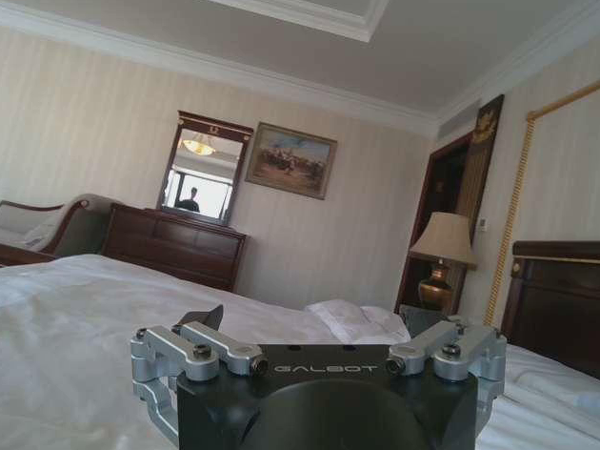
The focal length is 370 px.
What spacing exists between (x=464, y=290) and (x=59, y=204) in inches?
142.65

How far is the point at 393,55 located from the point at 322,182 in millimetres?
1300

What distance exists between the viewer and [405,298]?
3564 mm

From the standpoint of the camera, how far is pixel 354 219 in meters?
3.720

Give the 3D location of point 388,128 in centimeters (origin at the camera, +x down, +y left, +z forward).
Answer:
(-97.7, -88.9, 377.9)

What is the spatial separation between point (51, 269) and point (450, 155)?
319.5 centimetres

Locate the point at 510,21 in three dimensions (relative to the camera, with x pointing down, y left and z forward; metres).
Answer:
(-1.251, -1.290, 2.293)

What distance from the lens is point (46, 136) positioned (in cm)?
355.6

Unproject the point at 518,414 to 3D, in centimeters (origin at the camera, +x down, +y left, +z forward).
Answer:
(31.6, -36.5, 62.0)

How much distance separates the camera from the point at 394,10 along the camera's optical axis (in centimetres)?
243.0

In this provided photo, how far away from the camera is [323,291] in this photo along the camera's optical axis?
3.662m

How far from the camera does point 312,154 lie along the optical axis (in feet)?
12.160

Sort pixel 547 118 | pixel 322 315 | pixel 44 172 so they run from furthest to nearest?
pixel 44 172, pixel 547 118, pixel 322 315

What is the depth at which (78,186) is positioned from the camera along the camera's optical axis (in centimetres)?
355.3

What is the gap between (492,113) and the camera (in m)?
2.660

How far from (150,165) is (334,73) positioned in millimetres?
1956

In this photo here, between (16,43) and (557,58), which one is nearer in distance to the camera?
(557,58)

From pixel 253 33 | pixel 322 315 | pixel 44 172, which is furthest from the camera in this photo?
pixel 44 172

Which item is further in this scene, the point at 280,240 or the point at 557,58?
the point at 280,240

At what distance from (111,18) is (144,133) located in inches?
41.02

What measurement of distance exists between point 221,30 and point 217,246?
1831 millimetres

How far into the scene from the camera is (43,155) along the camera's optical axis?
3.546 meters
